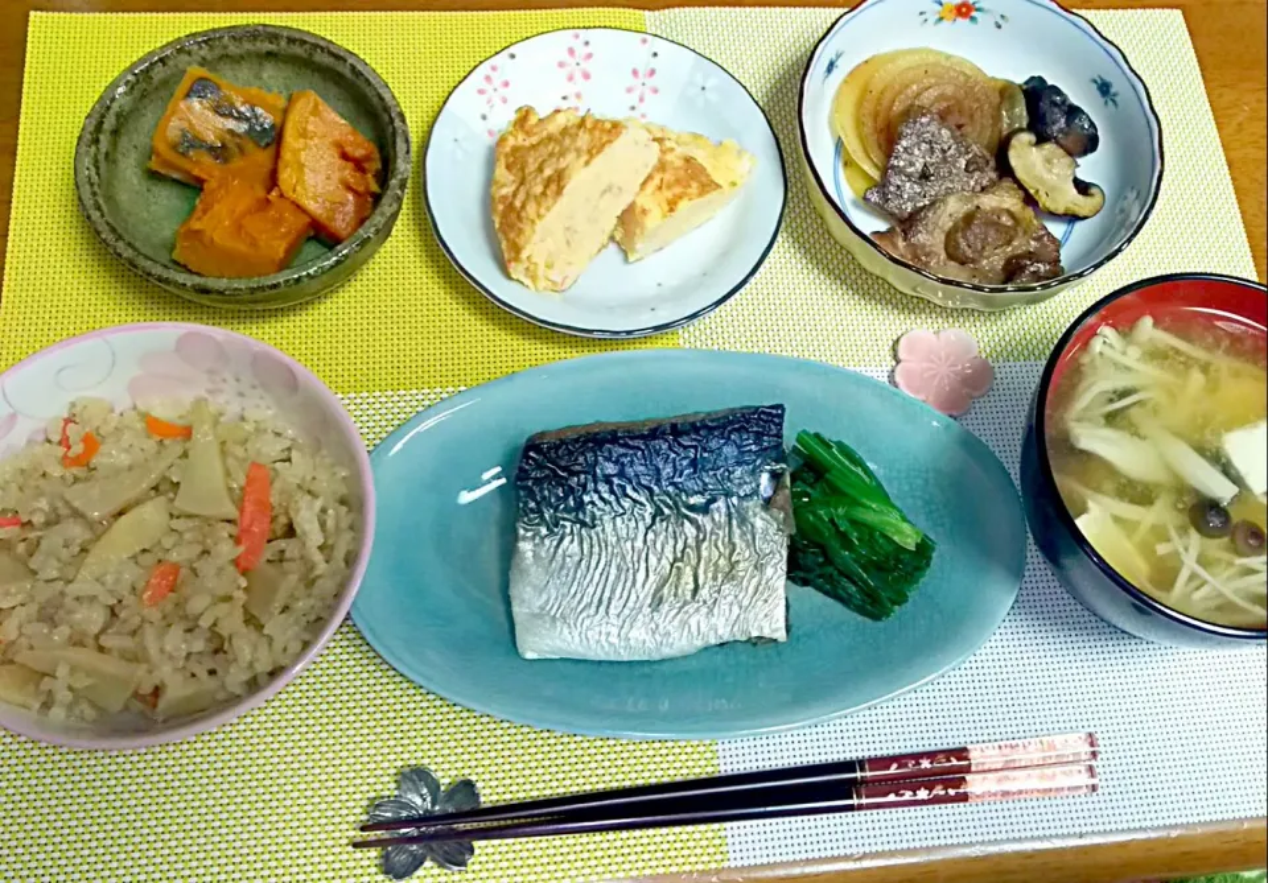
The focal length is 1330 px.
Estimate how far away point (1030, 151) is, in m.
0.48
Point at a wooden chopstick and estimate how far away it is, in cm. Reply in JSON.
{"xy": [797, 807], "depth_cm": 40.2}
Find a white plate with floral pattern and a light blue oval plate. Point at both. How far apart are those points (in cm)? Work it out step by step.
White plate with floral pattern: at (616, 97), depth ≈ 49.5 cm
Light blue oval plate: at (707, 688), depth ≈ 41.7 cm
Gap across the image ≈ 20.8 cm
Depth gap = 49.5 - 41.7 = 7.8 cm
Straight-line distance = √(gap across the image² + depth gap²) = √(20.8² + 7.8²) = 22.2 cm
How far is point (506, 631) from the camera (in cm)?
42.3
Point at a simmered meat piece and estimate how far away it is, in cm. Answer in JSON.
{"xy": [979, 239], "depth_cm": 46.0}
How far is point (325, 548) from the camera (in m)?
0.41
